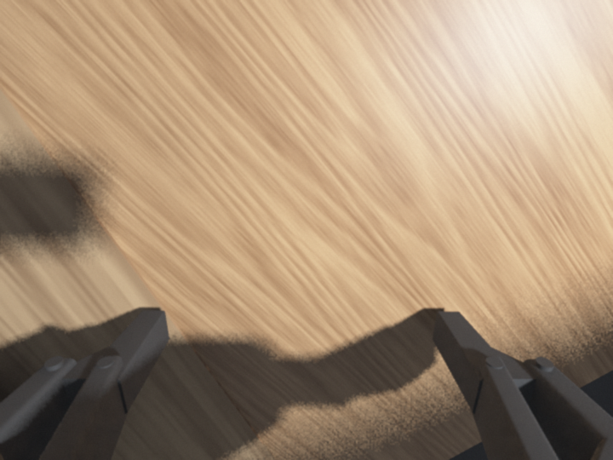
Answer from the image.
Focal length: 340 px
[request] How far from the camera would you say pixel (373,8) is? [millimetres]
[reply] 100 mm.
[request] Pixel (495,273) to pixel (443,172), how far? [millimetres]
[reply] 47 mm.
[request] how far is it pixel (373,8) to pixel (293,250)
[millimetres]
[reply] 82 mm.
[request] Next, the distance between pixel (325,419) and pixel (392,95). [millimetres]
[reply] 142 mm.
